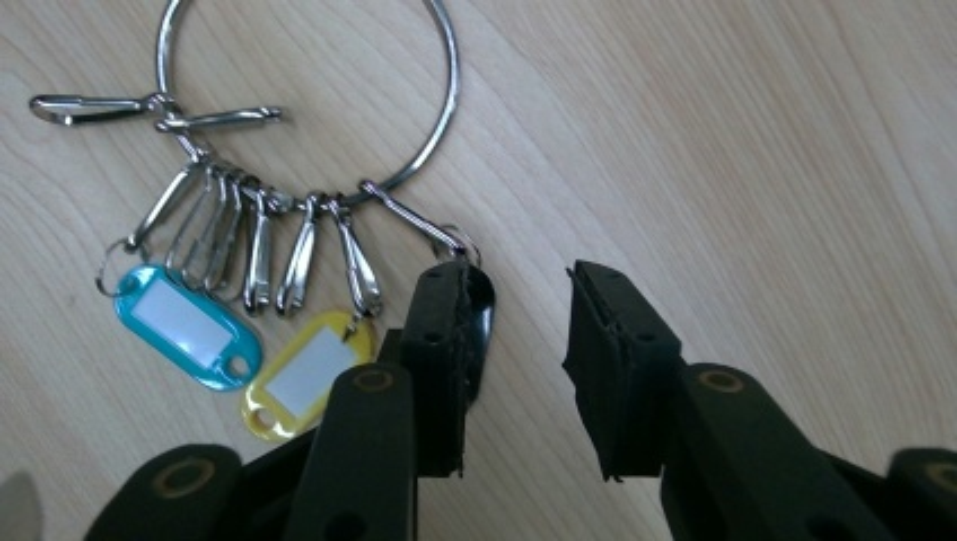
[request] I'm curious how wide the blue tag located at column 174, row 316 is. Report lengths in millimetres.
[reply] 20
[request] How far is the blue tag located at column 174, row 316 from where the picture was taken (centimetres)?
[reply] 14.3
